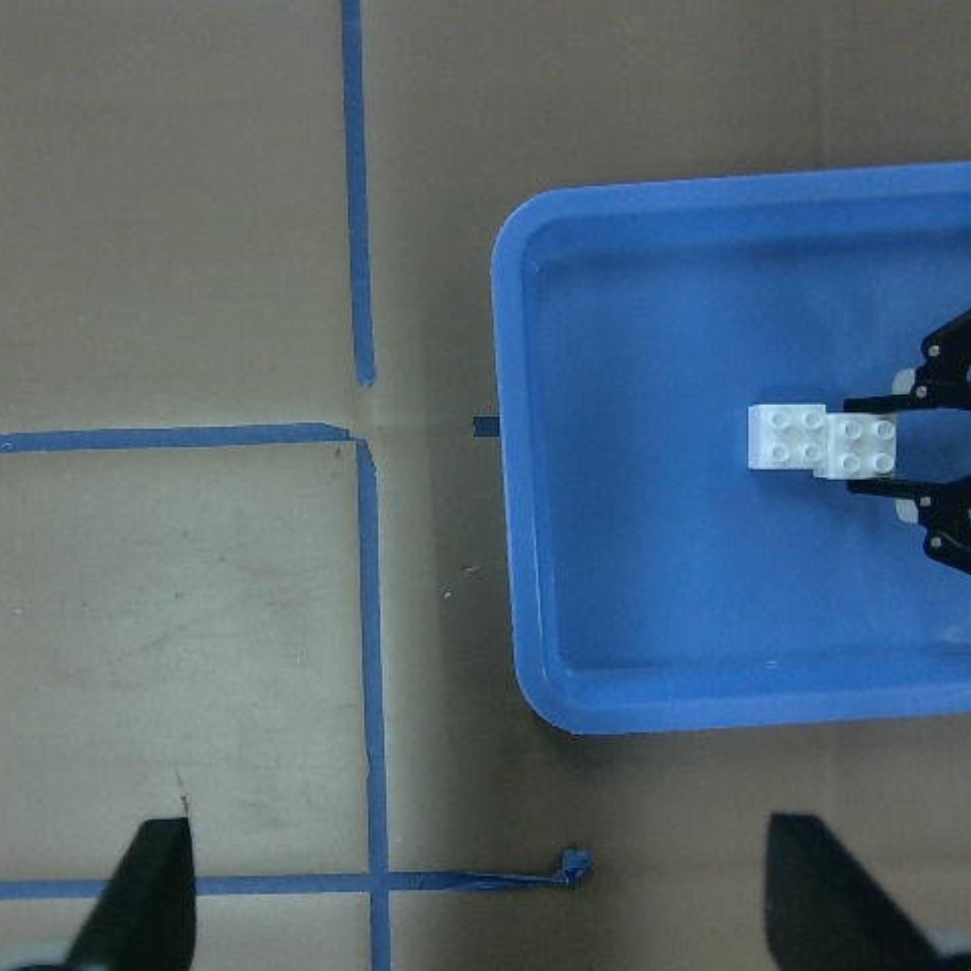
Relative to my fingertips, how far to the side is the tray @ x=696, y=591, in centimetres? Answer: Estimate: 13.6cm right.
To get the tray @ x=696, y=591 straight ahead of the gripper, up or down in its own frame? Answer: Go down.
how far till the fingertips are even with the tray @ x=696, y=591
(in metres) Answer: Looks like 0.325m.
